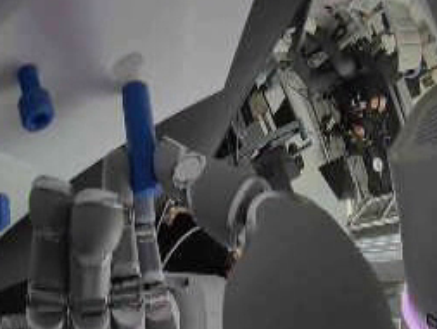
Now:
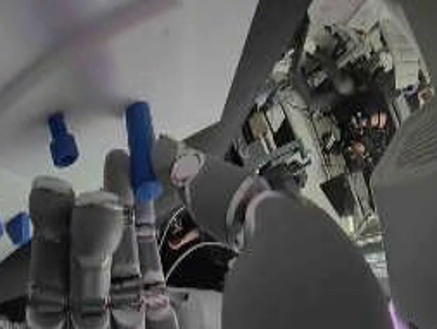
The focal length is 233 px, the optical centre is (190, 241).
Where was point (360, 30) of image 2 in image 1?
[361, 11]
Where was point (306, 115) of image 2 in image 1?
[306, 96]
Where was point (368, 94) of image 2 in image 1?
[369, 77]
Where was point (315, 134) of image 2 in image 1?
[314, 116]
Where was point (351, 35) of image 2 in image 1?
[352, 16]
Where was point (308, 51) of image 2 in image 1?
[308, 31]
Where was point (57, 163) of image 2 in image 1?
[28, 124]
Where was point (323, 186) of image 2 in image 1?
[323, 169]
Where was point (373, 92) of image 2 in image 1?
[374, 75]
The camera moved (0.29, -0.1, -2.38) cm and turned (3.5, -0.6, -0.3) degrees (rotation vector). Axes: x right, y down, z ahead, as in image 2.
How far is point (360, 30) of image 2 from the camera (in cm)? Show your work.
In image 1: (361, 11)
Lens distortion: too large to triangulate
Depth ≈ 183.7 cm
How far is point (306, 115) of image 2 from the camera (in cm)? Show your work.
In image 1: (306, 96)
Lens distortion: too large to triangulate
Depth ≈ 295.4 cm
